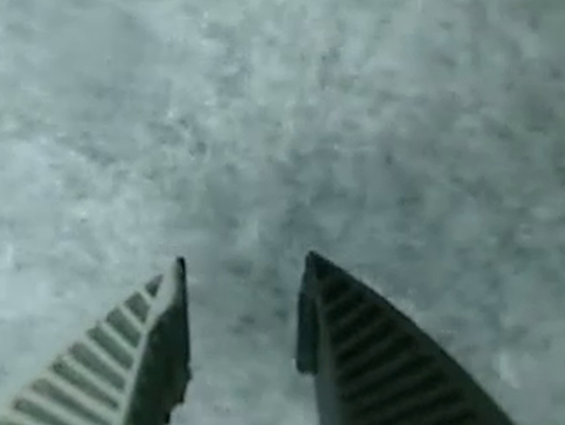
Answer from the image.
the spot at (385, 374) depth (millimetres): 102
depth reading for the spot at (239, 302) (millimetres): 134
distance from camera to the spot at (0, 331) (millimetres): 132
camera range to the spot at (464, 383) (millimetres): 99
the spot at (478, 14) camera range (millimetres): 124
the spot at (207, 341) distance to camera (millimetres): 135
